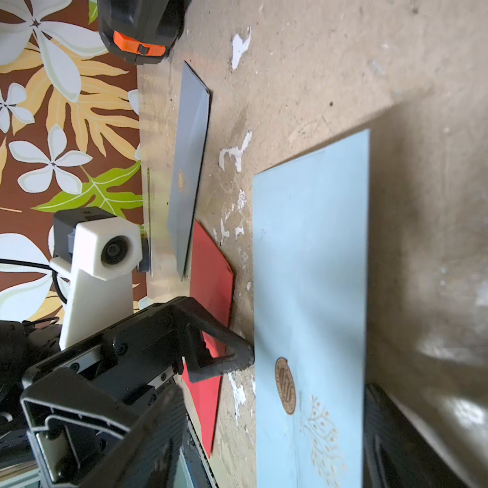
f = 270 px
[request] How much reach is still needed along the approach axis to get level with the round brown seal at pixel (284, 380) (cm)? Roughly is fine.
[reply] ~4 centimetres
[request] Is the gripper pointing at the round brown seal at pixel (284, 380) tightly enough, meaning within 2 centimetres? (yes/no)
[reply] no
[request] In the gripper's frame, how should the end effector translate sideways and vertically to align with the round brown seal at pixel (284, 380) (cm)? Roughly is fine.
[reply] right by 1 centimetre and down by 5 centimetres
